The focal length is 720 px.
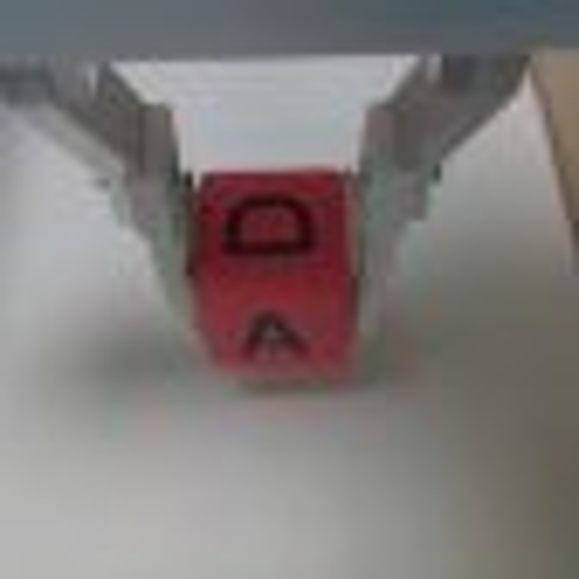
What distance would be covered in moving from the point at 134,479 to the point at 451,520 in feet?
0.263

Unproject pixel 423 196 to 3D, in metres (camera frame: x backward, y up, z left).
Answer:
(-0.155, 0.020, -0.027)

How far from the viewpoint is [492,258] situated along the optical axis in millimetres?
211

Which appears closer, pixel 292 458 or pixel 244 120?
pixel 292 458

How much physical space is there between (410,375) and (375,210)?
5.7 centimetres

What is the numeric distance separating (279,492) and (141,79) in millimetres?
156

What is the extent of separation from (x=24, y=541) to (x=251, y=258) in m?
0.090

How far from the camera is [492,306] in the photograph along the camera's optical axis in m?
0.203

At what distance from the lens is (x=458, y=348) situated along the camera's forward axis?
19.8cm

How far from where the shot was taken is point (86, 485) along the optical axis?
0.188 metres

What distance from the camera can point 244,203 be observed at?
17.7 centimetres

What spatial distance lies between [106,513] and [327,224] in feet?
0.301

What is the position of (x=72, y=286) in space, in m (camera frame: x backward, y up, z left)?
(-0.219, 0.001, 0.068)

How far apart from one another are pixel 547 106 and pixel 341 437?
12.7 cm

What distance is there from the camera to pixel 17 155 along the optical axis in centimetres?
24.7

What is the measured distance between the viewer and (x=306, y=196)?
0.182 metres

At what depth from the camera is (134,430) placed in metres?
0.194

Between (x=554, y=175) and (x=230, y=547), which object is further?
(x=554, y=175)

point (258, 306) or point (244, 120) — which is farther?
point (244, 120)

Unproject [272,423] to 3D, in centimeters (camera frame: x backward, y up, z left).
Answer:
(-19.2, -3.5, 0.6)

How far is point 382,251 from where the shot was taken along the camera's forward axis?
17.1 cm
